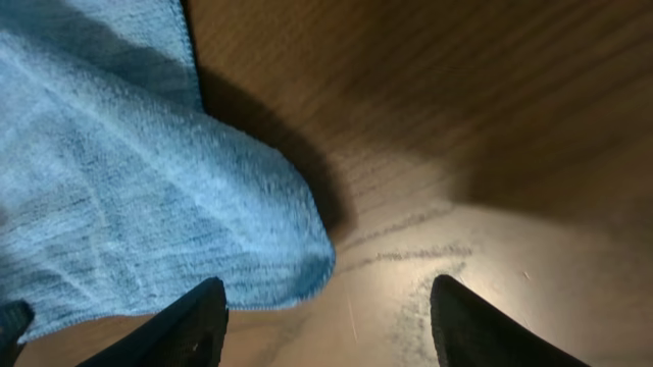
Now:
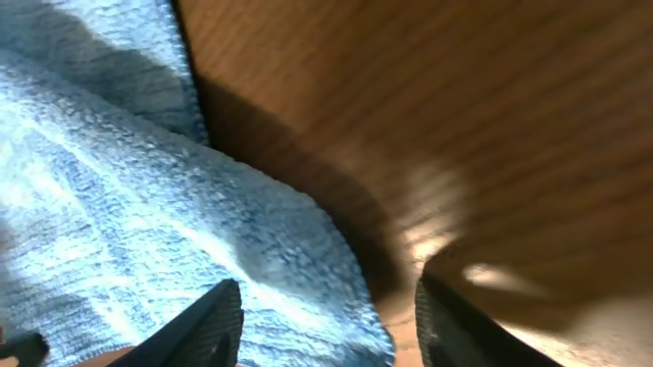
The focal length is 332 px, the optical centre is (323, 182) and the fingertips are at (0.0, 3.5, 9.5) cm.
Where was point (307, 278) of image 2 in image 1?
[275, 199]
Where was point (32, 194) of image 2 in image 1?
[28, 175]
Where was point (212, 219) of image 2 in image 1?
[210, 160]
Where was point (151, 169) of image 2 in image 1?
[166, 126]
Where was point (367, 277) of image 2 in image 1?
[317, 200]
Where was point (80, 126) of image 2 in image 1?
[111, 97]
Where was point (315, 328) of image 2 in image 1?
[283, 256]
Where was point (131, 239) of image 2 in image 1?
[126, 206]
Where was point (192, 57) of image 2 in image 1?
[196, 54]
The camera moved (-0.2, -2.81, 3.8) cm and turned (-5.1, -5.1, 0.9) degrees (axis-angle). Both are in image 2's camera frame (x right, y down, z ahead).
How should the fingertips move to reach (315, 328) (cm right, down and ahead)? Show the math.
Match in image 1: (283, 256)
Lens distortion: small
Without the rotation = (283, 256) rotated by (5.1, 5.1, -0.9) degrees = (314, 225)
Parallax in y = 225 - 328 = -103 px
Pixels from centre = 225 - 182 = 43 px
Depth = (focal length · move down - pixels from centre · move ahead) / parallax = (332 · (-2.81) - 43 · 3.8) / (-103) = (-932.92 - 163.4) / (-103) = -1096.32 / (-103) = 10.6 cm
Right of the camera = (x - centre x) · depth / focal length = (315 - 323) · 10.6 / 332 = -0.3 cm
Down from the camera = (y - centre y) · depth / focal length = (328 - 182) · 10.6 / 332 = 4.7 cm
From the fingertips = (right, down, depth) - fingertips = (-0.3, 4.7, 10.6) - (0.0, 3.5, 9.5) = (-0.3, 1.2, 1.1) cm
Between the fingers? maybe
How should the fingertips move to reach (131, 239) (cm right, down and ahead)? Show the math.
Match in image 1: (126, 206)
Lens distortion: small
Without the rotation = (126, 206) rotated by (5.1, 5.1, -0.9) degrees = (165, 179)
Parallax in y = 179 - 239 = -60 px
Pixels from centre = 179 - 182 = -3 px
Depth = (focal length · move down - pixels from centre · move ahead) / parallax = (332 · (-2.81) - (-3) · 3.8) / (-60) = (-932.92 - (-11.4)) / (-60) = -921.52 / (-60) = 15.4 cm
Right of the camera = (x - centre x) · depth / focal length = (131 - 323) · 15.4 / 332 = -8.9 cm
Down from the camera = (y - centre y) · depth / focal length = (239 - 182) · 15.4 / 332 = 2.6 cm
From the fingertips = (right, down, depth) - fingertips = (-8.9, 2.6, 15.4) - (0.0, 3.5, 9.5) = (-8.9, -0.9, 5.9) cm
Between the fingers? no
